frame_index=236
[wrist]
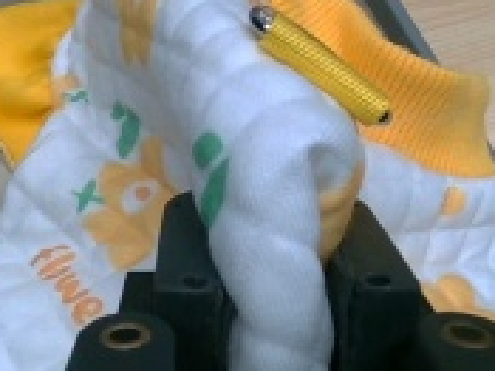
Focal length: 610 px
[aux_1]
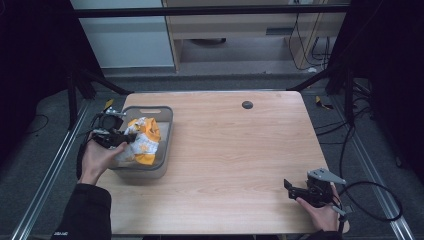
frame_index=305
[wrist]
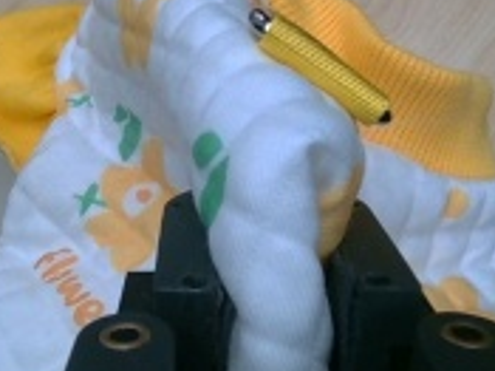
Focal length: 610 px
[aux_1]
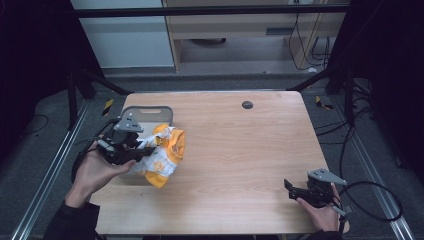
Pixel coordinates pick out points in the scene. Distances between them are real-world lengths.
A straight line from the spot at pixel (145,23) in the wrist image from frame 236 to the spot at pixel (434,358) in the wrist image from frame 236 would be 6.9 cm long.
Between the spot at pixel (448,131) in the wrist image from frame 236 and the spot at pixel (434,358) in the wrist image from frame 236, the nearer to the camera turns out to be the spot at pixel (434,358) in the wrist image from frame 236.
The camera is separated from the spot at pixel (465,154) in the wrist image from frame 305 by 12.9 cm.
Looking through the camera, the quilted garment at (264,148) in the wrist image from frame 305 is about 7.8 cm away.
